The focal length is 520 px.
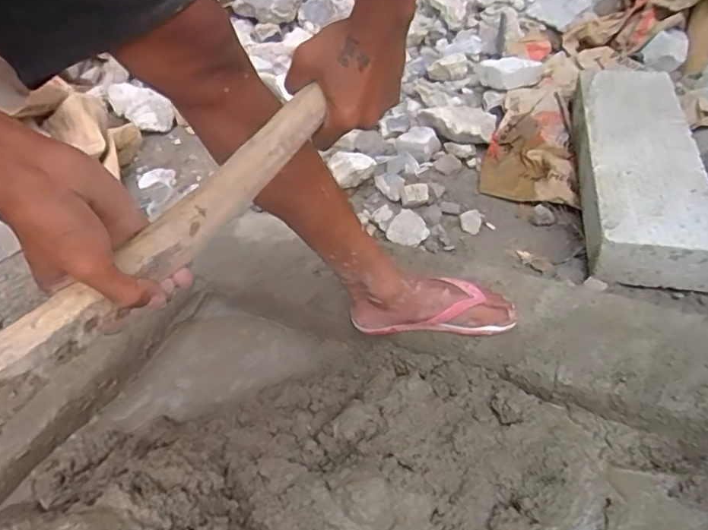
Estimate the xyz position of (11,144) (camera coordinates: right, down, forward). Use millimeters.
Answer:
(-201, -71, 321)

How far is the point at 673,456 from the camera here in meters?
0.682

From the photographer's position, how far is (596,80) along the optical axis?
1142mm

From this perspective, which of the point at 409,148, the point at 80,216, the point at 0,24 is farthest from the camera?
the point at 409,148

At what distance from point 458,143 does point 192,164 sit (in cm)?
67.8

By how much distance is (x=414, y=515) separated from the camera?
59.9cm

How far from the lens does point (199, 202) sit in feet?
1.359

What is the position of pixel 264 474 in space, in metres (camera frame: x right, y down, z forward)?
(-0.106, 0.250, 0.631)

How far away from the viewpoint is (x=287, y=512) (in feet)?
1.956

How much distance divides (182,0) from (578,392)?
0.648 metres

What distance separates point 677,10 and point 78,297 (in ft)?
5.116

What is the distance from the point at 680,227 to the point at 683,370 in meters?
0.257

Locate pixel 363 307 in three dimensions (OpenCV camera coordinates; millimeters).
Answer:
(14, 61, 758)

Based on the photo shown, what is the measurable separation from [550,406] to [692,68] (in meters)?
1.184

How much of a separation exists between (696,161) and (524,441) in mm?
633

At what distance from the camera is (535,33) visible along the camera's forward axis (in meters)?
1.437

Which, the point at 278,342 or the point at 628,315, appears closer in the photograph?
the point at 628,315

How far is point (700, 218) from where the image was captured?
0.832 metres

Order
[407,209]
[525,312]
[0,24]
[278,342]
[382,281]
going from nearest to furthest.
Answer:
[0,24]
[382,281]
[525,312]
[278,342]
[407,209]

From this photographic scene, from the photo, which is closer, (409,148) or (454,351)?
(454,351)

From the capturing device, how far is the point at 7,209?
32.0 cm

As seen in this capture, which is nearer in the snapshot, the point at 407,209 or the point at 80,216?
the point at 80,216

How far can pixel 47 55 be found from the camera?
46.5 cm
